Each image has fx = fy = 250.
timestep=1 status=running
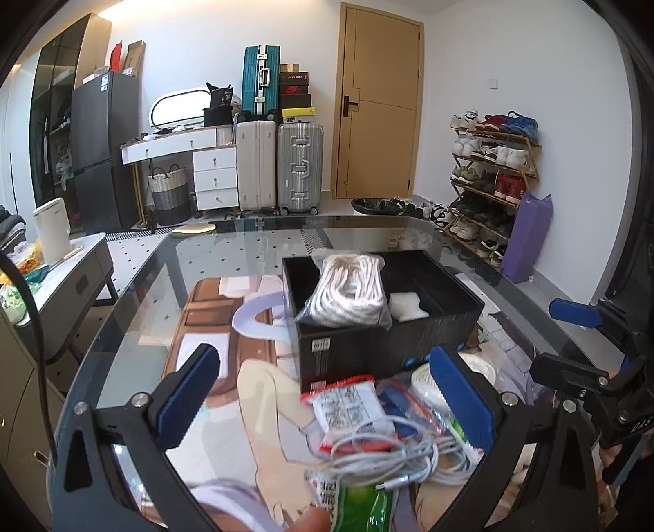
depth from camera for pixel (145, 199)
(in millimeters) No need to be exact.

1773mm.

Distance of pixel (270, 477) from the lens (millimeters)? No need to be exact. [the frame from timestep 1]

131mm.

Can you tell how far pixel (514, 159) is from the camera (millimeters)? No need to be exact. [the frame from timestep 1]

1045mm.

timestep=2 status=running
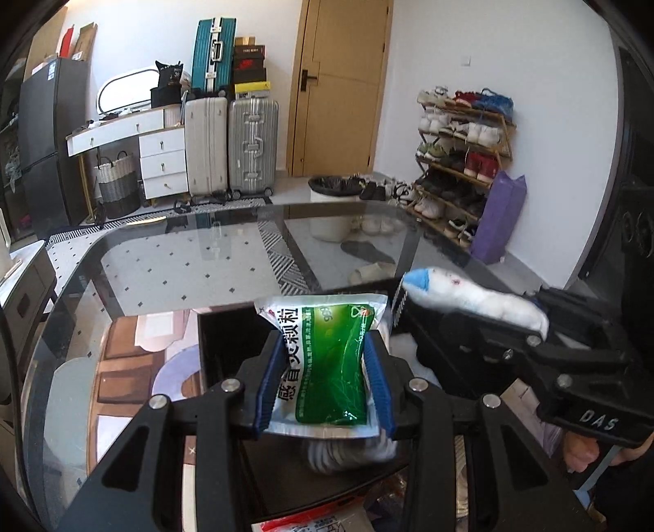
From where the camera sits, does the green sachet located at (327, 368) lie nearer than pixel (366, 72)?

Yes.

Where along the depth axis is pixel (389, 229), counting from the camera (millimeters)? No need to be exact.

463mm.

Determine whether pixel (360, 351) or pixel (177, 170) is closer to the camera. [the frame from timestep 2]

Pixel (360, 351).

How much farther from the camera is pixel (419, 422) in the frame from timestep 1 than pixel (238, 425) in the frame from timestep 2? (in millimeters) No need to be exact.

111mm.

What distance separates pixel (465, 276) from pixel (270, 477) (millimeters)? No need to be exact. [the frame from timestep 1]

413mm.

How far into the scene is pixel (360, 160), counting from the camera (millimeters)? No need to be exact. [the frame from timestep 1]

2318mm.

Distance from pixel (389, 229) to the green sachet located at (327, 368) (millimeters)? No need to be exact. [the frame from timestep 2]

391mm.

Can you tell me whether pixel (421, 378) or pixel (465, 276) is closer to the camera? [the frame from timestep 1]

Pixel (421, 378).

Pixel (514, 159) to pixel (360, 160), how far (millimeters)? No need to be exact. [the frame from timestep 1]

1546mm.

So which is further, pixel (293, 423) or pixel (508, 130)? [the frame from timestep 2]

Pixel (508, 130).

